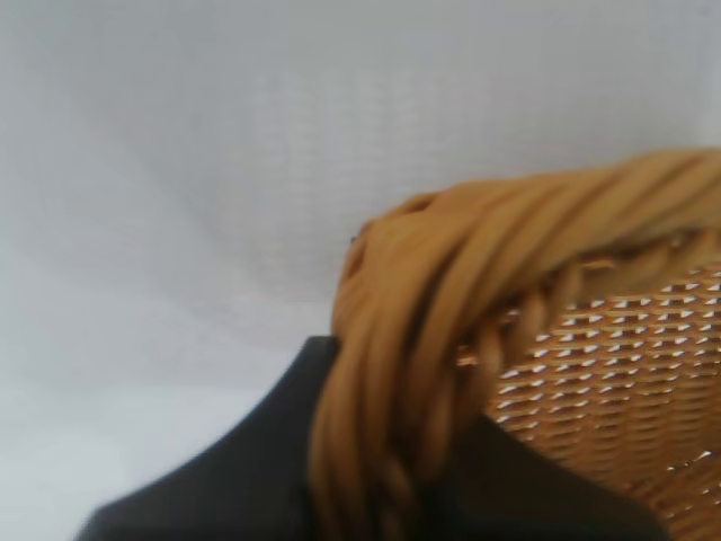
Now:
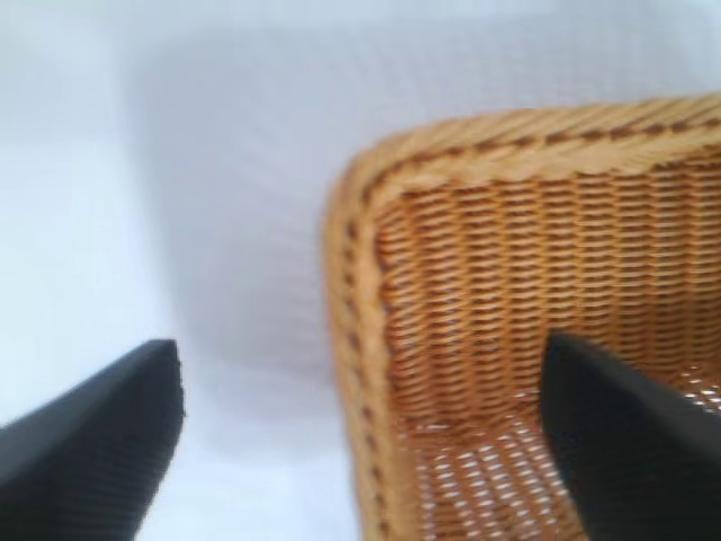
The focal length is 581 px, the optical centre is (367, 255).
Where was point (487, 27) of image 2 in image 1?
[569, 35]
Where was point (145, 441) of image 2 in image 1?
on the gripper
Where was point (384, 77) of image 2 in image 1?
[442, 47]
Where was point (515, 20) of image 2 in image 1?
[599, 40]
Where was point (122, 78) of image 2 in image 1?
out of view
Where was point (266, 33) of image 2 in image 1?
out of view
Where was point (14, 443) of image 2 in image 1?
on the gripper
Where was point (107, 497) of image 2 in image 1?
on the gripper
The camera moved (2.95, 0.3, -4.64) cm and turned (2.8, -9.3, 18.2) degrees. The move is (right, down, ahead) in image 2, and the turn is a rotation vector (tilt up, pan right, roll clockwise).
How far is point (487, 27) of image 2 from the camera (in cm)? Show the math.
Same point in image 1: (569, 35)
Lens distortion: small
Without the rotation = (569, 35) rotated by (-2.8, 9.3, -18.2) degrees = (594, -15)
Shift in x = 594 − 487 = 107 px
Pixels from centre = 594 − 367 = 227 px
Depth = (focal length × move right − pixels from centre × move ahead) ÷ shift = (581 × 2.95 − 227 × (-4.64)) ÷ 107 = (1713.95 − (-1053.28)) ÷ 107 = 2767.23 ÷ 107 = 25.9 cm
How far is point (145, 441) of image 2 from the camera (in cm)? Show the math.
Same point in image 1: it moves with the camera, so can't triangulate
Estimated depth ≈ 10.6 cm
